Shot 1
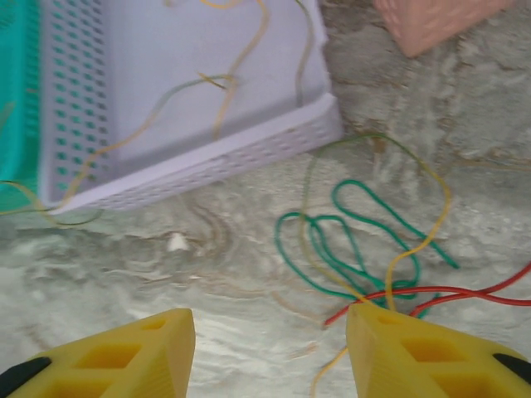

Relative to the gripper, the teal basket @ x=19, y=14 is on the left.
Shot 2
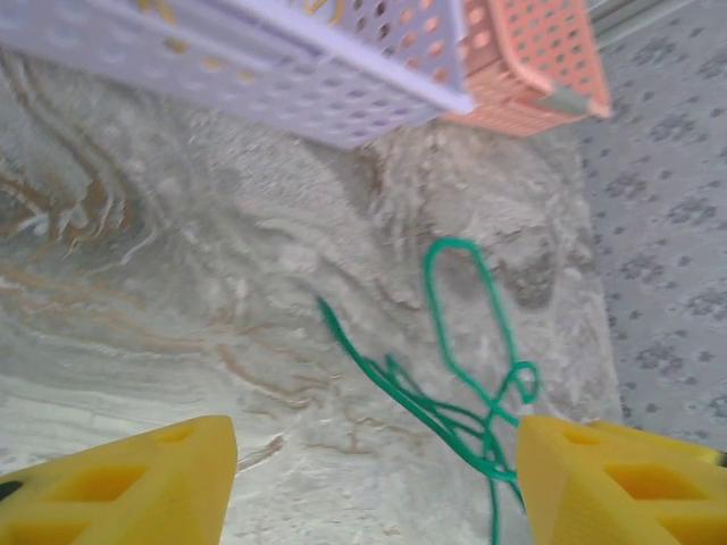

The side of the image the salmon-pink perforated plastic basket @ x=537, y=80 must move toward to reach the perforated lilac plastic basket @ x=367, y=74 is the left.
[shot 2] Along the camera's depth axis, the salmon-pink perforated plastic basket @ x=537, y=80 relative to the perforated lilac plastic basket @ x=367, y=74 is farther.
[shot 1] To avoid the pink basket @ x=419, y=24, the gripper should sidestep left.
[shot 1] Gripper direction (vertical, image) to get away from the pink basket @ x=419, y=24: down.
